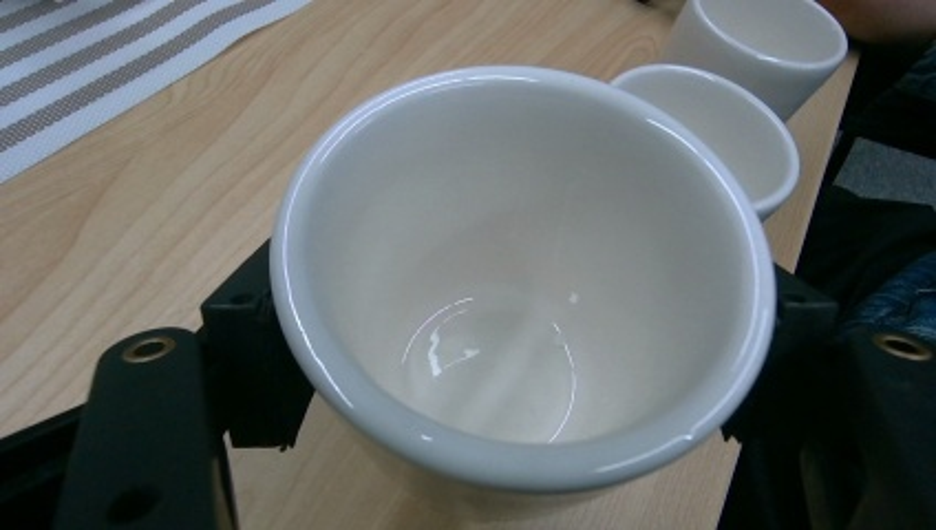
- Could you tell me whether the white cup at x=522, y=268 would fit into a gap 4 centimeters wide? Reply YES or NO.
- NO
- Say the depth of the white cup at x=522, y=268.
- 12.2 centimeters
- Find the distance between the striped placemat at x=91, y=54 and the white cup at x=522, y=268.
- 24.2 centimeters
